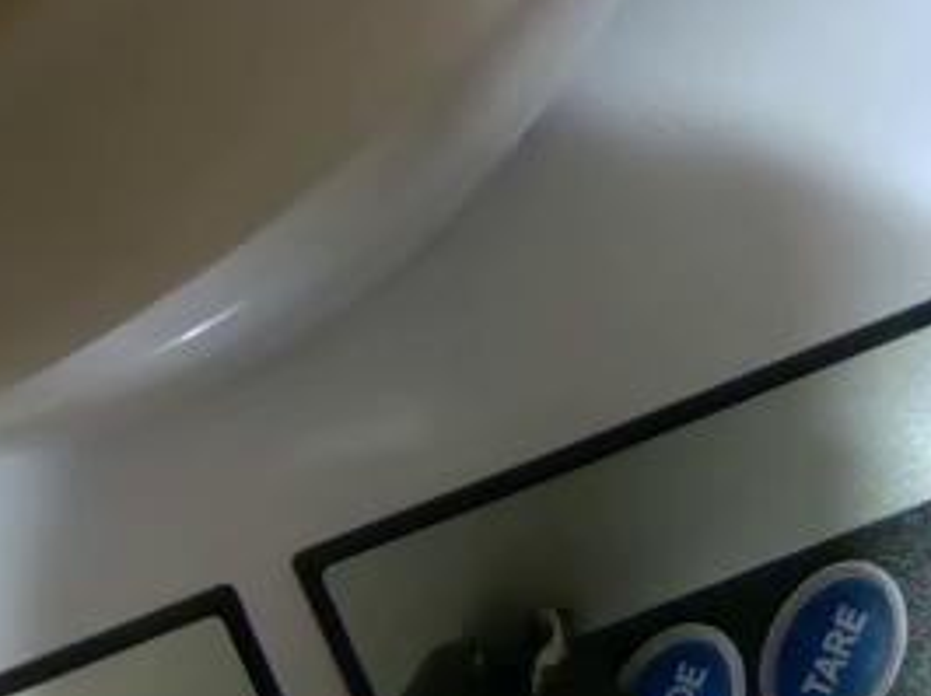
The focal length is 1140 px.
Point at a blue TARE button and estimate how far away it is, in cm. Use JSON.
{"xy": [834, 652], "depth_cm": 9.4}
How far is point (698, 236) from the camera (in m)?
0.095
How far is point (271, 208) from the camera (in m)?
0.095
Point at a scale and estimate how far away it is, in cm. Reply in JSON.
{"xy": [747, 403], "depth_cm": 9.4}
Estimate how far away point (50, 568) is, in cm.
9.7
